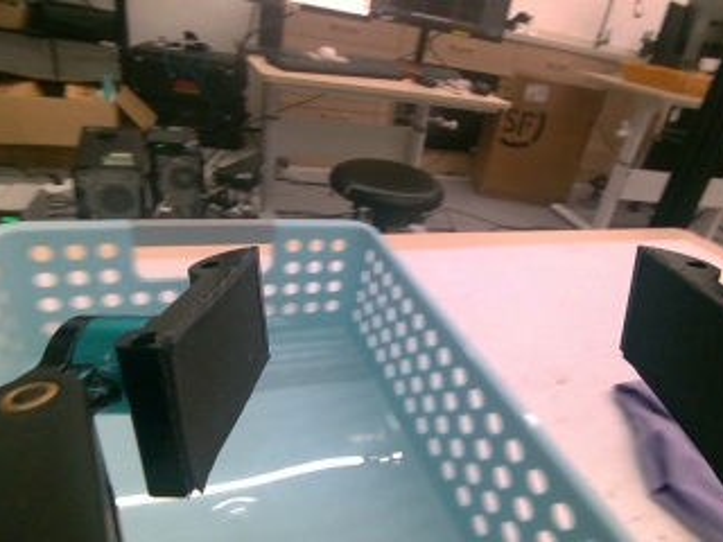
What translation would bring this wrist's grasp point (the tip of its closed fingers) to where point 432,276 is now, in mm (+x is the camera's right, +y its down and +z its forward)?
(49, -2, 348)

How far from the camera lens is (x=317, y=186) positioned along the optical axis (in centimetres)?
242.9

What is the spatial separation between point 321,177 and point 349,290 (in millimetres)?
2280

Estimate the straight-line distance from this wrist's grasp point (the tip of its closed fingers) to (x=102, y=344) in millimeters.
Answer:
68

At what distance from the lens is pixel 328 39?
91.29 inches

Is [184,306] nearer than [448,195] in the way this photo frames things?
Yes

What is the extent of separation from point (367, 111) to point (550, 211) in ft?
3.738

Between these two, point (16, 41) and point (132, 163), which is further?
point (16, 41)

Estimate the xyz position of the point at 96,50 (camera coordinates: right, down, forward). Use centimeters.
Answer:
(-129.7, -108.5, 251.2)

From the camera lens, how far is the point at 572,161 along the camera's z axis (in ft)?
8.606

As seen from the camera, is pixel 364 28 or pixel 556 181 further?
pixel 556 181

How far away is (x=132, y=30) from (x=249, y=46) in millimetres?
1389

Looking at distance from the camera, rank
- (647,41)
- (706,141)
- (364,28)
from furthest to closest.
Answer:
(647,41) → (364,28) → (706,141)

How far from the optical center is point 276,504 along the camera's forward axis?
0.237 meters

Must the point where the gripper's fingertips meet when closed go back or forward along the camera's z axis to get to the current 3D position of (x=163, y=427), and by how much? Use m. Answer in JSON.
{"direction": "back", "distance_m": 0.040}

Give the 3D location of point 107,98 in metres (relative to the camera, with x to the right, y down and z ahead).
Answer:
(-1.061, -0.727, 2.144)

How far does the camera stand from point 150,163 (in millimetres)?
1566

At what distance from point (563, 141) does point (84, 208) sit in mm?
2251

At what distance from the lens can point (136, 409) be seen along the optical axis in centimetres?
7.2

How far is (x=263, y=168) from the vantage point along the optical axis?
6.005ft

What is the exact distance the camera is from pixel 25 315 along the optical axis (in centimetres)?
29.8

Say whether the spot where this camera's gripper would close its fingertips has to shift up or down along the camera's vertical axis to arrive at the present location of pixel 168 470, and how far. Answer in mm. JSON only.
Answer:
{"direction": "down", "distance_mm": 22}

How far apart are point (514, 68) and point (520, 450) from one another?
2.827 metres

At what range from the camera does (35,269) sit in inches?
11.66

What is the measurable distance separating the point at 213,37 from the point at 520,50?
168.3cm

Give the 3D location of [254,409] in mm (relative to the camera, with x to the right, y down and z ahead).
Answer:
(-61, 80, 288)

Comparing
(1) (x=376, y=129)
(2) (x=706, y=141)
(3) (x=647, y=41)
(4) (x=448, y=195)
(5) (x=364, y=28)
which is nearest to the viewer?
(2) (x=706, y=141)
